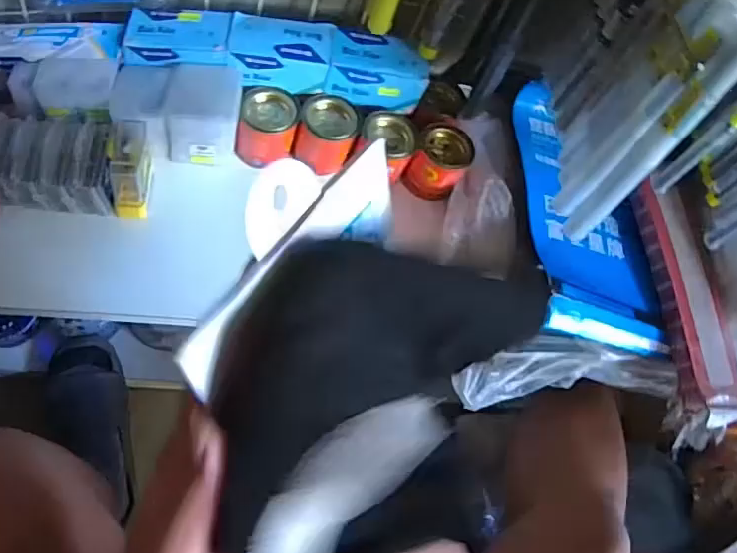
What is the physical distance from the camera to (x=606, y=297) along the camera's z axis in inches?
22.90

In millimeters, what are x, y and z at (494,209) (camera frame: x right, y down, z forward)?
(124, -69, 600)

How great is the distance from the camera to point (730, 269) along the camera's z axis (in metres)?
0.61

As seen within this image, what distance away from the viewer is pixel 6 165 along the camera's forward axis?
47.9 cm

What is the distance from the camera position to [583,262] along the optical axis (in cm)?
58.7

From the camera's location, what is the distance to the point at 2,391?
0.69 metres

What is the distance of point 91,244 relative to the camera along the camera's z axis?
0.55 metres

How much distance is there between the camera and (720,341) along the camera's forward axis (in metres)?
0.59

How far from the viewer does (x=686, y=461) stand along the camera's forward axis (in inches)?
29.08

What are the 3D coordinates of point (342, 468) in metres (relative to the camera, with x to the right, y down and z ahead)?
(-0.008, 0.064, 0.198)

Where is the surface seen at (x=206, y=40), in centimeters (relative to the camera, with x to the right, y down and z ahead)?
(-13.9, -22.1, 52.0)

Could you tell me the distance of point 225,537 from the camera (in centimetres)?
20.6
